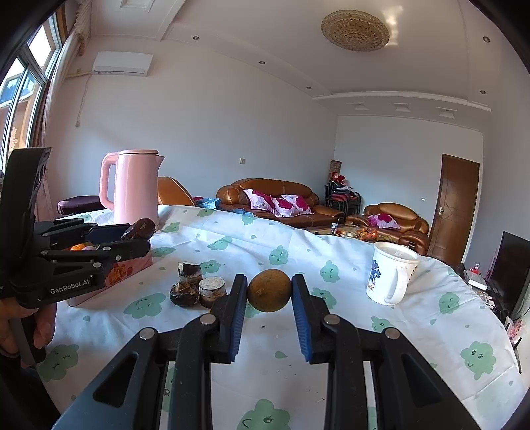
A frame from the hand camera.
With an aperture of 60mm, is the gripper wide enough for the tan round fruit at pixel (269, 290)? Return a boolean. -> true
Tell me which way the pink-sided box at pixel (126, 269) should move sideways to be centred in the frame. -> right
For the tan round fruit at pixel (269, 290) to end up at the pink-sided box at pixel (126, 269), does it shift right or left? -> left
